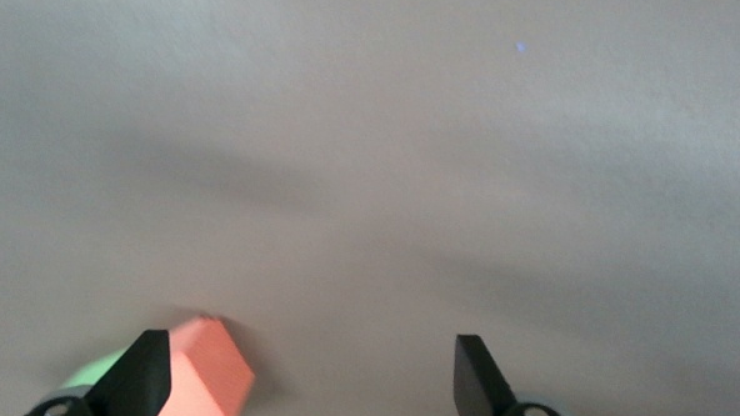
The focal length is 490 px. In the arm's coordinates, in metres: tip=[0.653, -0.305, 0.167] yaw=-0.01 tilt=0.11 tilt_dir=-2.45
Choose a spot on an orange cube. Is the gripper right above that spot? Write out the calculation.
Orange cube: at (205, 386)
Where the gripper would land: (351, 225)
Gap right in the picture ~ -0.090 m
Gap up in the picture ~ -0.091 m
Picture right, in the arm's axes = (cos(yaw), sin(yaw)) = (cos(-0.01), sin(-0.01)) = (1.000, -0.010)
Picture up, in the arm's axes = (-sin(yaw), cos(yaw)) = (0.010, 1.000)
Move = gap right * picture right + gap up * picture up = -0.090 * (1.000, -0.010) + (-0.091) * (0.010, 1.000) = (-0.091, -0.090) m
Goal = tip + move = (0.653, -0.305) + (-0.091, -0.090) = (0.562, -0.395) m
Length of the move = sqrt((-0.091)**2 + (-0.090)**2) = 0.128 m
Lined up (within 0.02 m)? 0.128 >= 0.02, so no
